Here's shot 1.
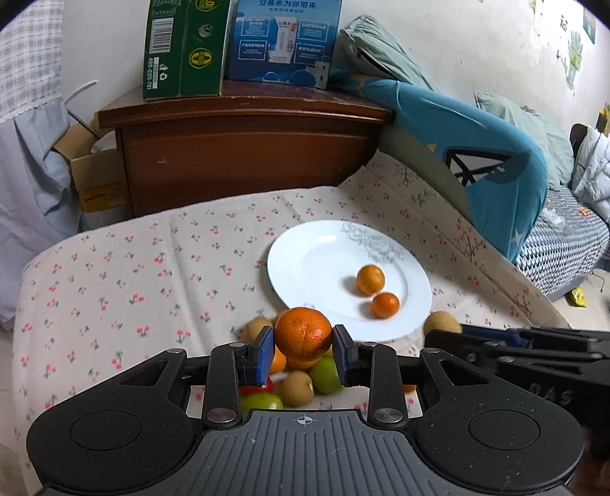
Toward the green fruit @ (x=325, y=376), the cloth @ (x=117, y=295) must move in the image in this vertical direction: down.
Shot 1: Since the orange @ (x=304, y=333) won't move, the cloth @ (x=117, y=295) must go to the right in the image to meet it.
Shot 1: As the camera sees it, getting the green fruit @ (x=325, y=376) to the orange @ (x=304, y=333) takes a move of 2 centimetres left, 6 centimetres up and 8 centimetres back.
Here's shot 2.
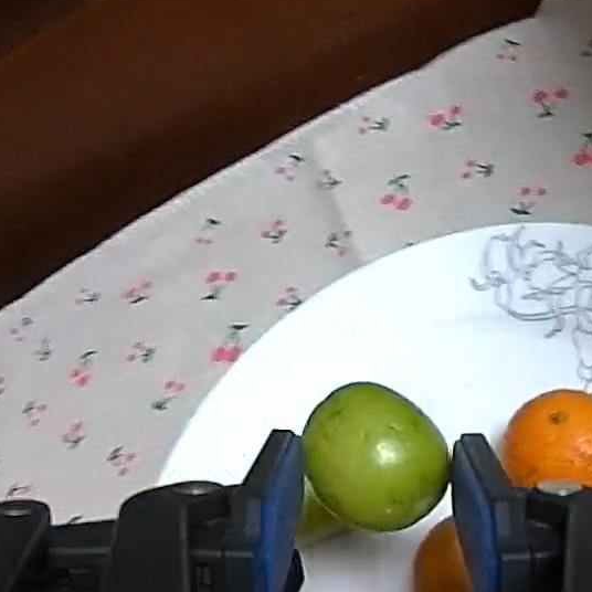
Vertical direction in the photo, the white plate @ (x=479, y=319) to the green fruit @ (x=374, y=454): down.
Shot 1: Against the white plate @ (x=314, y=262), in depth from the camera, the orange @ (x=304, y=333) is closer.
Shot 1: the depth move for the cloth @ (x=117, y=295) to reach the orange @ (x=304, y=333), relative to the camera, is closer
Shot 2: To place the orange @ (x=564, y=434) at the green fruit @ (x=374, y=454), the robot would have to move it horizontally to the left in the image.
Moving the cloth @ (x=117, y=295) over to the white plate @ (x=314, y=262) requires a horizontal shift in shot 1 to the right.
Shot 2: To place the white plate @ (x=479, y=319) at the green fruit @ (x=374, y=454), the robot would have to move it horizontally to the left in the image.
